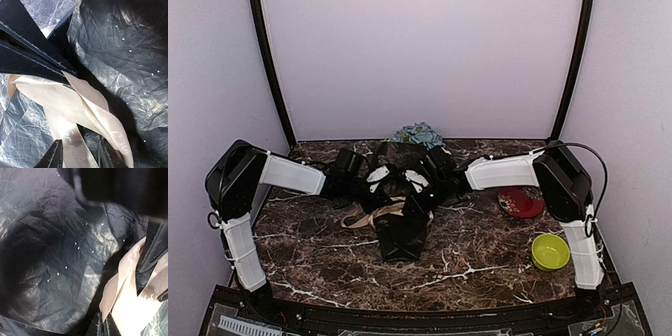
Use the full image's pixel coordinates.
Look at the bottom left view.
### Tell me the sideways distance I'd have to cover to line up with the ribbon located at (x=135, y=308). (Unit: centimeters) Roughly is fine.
3 to the right

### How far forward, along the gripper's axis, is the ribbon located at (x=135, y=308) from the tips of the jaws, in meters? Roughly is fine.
0.01

